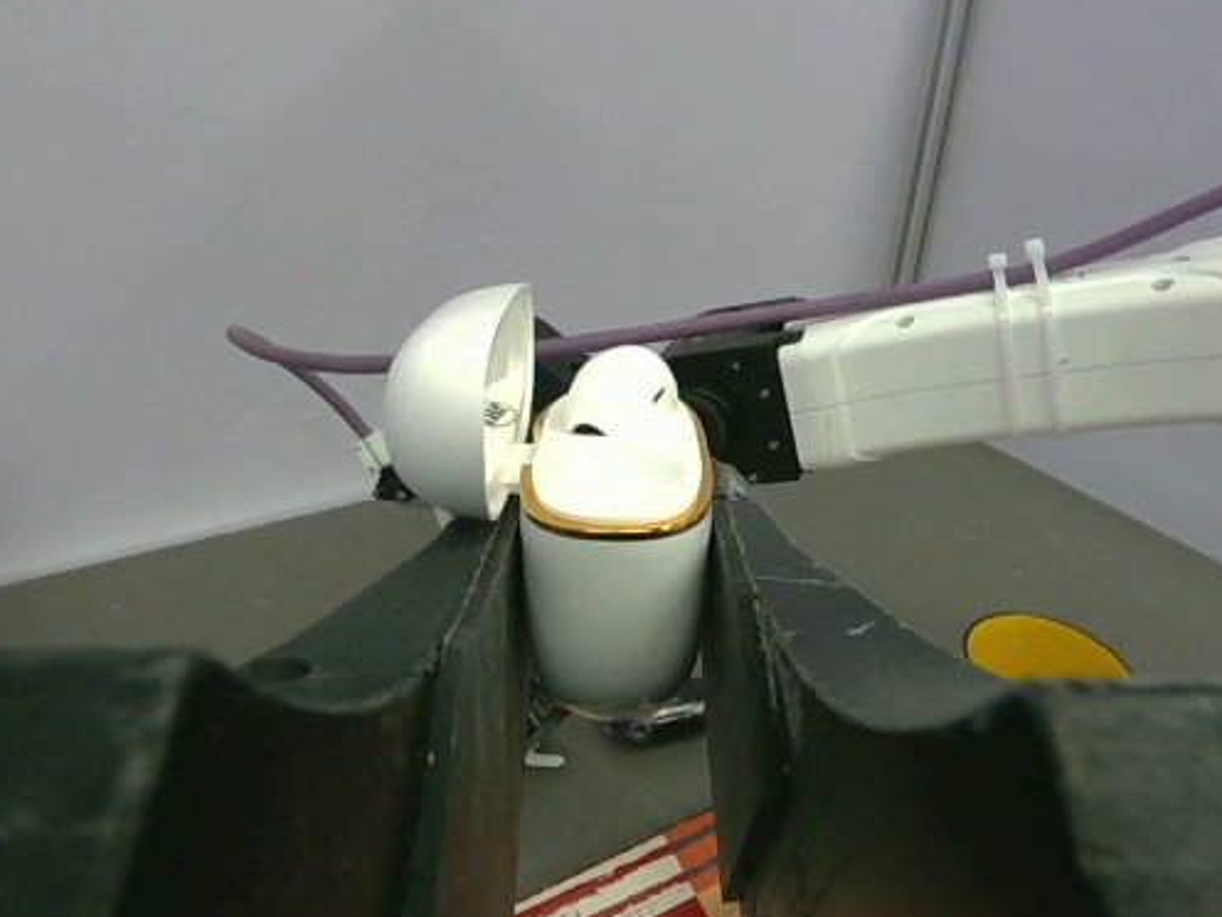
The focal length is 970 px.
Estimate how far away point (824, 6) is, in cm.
89.2
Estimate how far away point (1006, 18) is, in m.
0.929
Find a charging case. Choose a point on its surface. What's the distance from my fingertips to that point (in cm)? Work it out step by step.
Where the fingertips would meet: pixel (617, 488), depth ≈ 14.9 cm
Charging case: pixel (612, 472), depth ≈ 10.9 cm
Ahead = object depth - fingertip depth = 10.9 - 14.9 = -4.0 cm
Right of the fingertips ≈ -0.1 cm
Down from the fingertips ≈ -0.7 cm
Distance = √(ahead² + right² + down²) = √((-4.0)² + (-0.1)² + (-0.7)²) = 4.1 cm
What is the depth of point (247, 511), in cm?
75.3
